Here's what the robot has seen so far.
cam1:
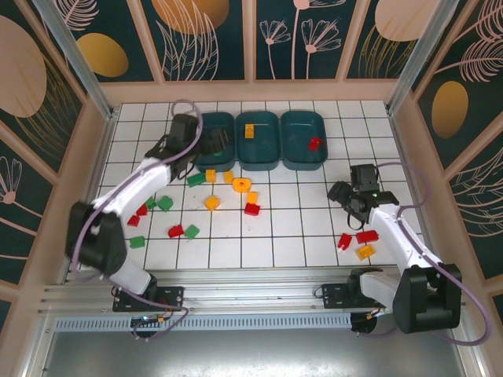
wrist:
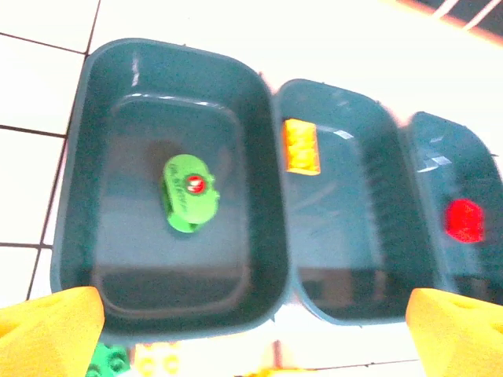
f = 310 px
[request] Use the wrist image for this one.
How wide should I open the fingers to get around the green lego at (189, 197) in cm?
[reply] 4.2 centimeters
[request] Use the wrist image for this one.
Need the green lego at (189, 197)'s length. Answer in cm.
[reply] 6.6 centimeters
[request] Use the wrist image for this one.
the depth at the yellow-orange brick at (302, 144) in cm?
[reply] 34.7 centimeters
